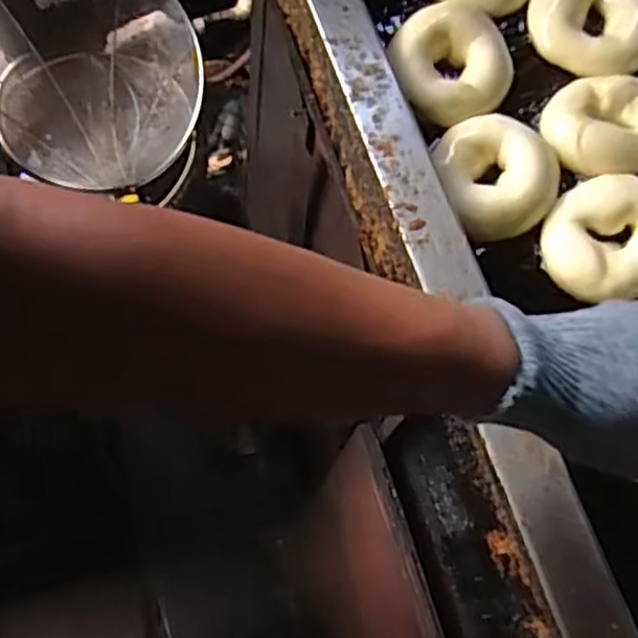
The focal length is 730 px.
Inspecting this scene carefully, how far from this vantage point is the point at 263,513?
1.169 meters

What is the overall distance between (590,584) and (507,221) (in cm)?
25.8

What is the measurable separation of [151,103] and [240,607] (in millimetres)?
771

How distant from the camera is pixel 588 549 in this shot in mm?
426

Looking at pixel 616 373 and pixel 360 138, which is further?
pixel 360 138

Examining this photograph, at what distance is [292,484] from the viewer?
117.2 cm

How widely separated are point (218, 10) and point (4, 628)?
1343 millimetres

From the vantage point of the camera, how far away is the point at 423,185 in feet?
1.701

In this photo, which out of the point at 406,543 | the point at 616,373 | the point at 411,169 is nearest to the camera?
the point at 616,373

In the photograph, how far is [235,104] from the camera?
1368mm

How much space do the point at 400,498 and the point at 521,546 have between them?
0.241 meters

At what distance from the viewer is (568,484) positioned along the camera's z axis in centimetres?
44.1

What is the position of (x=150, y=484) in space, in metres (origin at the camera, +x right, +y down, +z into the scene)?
(-0.281, 0.276, 1.196)

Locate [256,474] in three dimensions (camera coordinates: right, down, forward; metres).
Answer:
(-0.103, 0.256, 1.191)

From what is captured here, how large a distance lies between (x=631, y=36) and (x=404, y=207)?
0.268m

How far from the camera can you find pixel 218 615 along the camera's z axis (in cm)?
113.0

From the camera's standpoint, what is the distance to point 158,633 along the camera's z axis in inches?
44.71

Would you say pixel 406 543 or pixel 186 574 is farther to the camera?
pixel 186 574

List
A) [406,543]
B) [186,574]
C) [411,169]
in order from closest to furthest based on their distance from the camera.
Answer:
[411,169] < [406,543] < [186,574]

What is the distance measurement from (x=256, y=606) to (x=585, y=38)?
0.898m

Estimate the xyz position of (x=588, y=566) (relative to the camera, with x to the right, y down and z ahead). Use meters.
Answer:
(0.155, 0.143, 0.424)

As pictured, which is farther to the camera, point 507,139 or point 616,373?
point 507,139

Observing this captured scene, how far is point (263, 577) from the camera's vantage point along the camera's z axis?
3.726 feet
